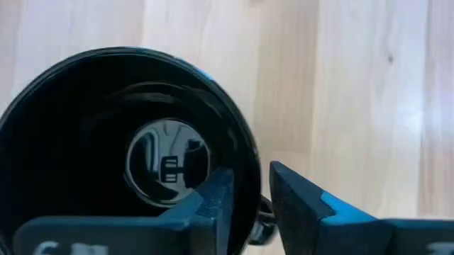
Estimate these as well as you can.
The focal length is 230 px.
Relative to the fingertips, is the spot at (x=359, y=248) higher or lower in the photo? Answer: lower
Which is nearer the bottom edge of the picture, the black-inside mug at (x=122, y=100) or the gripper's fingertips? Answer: the gripper's fingertips
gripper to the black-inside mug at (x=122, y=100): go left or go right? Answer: left
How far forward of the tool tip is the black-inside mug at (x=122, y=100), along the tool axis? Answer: 3.8 cm
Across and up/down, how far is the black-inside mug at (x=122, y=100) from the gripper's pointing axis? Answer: 7.4 cm left, 2.5 cm up
